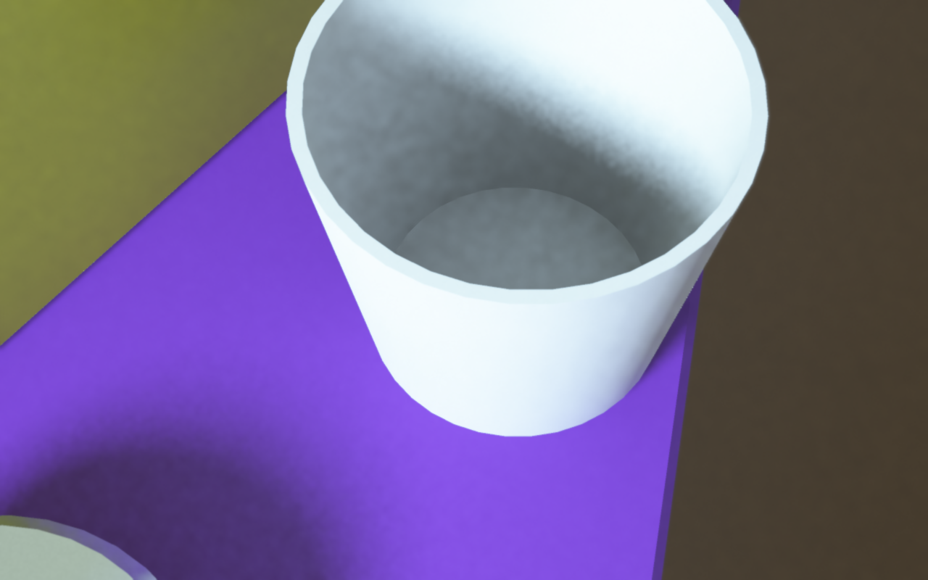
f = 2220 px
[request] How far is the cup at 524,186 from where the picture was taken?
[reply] In camera coordinates, the cup at 524,186 has a depth of 49.6 centimeters.
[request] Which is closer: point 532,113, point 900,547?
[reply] Weighing point 532,113 against point 900,547 for camera distance, the nearer is point 532,113.
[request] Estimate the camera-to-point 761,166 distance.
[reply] The range from the camera to point 761,166 is 162.2 centimeters.
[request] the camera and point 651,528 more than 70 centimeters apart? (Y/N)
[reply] N
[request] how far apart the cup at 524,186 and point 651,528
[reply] Taking depth into account, the cup at 524,186 and point 651,528 are 8.6 centimeters apart.
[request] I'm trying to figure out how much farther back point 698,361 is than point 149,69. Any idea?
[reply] Seen from the camera, point 698,361 lies further off than point 149,69 by about 107.7 centimeters.
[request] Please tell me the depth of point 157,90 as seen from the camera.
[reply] The range from the camera to point 157,90 is 46.6 centimeters.
